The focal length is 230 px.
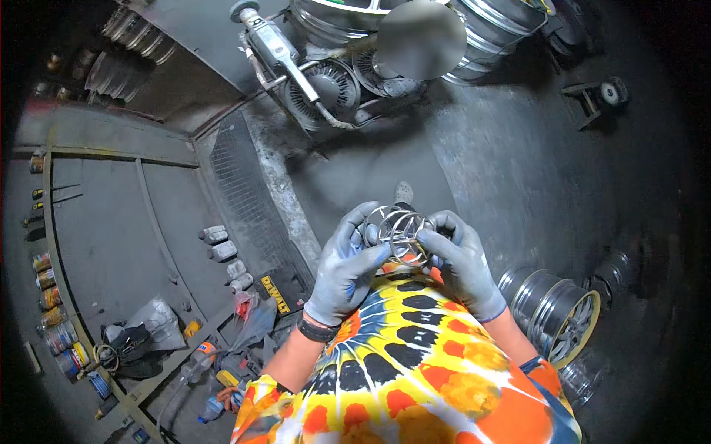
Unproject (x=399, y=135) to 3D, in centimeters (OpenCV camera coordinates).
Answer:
(26.7, -49.4, 113.4)

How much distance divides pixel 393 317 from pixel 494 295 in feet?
0.470

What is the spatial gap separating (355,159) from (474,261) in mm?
1001

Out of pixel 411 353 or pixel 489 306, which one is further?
pixel 489 306

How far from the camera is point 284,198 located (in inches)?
48.33

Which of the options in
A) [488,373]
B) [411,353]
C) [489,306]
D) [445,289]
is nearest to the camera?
[488,373]

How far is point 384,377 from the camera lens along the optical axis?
186 mm

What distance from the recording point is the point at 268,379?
0.911 ft

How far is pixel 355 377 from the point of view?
190 mm

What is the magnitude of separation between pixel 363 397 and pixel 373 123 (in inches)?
46.99

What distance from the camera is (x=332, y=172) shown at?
1.177 m

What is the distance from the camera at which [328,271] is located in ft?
0.919

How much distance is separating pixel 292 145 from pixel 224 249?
68.9cm

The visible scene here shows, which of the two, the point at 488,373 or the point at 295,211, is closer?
the point at 488,373

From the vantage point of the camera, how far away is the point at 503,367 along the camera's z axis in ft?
0.535

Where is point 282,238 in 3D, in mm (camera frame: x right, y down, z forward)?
(-383, 63, 1241)

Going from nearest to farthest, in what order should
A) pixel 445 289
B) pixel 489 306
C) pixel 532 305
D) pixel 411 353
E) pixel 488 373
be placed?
1. pixel 488 373
2. pixel 411 353
3. pixel 489 306
4. pixel 445 289
5. pixel 532 305

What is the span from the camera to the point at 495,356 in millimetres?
178

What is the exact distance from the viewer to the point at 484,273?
0.254 m

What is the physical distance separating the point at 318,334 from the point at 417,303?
0.483 feet

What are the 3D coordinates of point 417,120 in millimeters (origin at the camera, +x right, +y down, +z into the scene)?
(371, -589, 1115)

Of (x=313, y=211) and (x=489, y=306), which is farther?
(x=313, y=211)

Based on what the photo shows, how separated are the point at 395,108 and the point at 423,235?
1.068 meters
